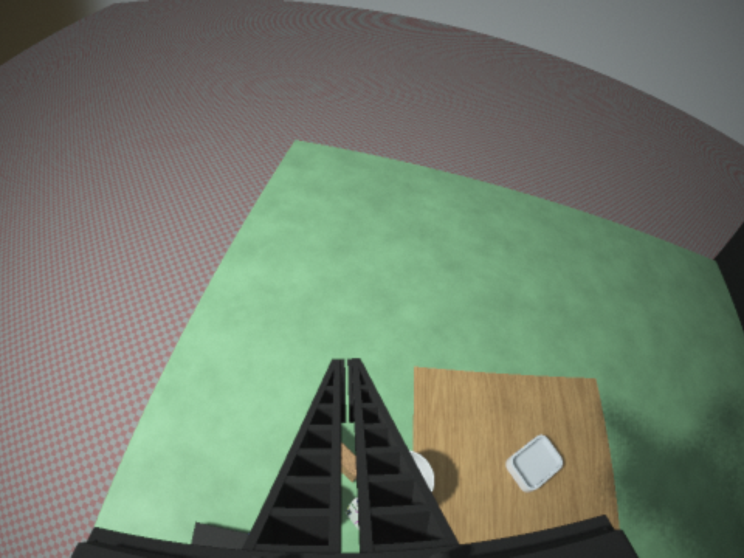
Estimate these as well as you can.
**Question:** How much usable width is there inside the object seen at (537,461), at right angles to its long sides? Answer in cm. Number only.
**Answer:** 5.1

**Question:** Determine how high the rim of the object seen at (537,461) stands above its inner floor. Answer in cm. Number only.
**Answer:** 1.1

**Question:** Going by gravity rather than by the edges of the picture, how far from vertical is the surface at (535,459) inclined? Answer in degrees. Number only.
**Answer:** 90

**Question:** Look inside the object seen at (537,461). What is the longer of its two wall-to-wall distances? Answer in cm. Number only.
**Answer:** 6.6

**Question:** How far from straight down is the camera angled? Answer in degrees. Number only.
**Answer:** 40

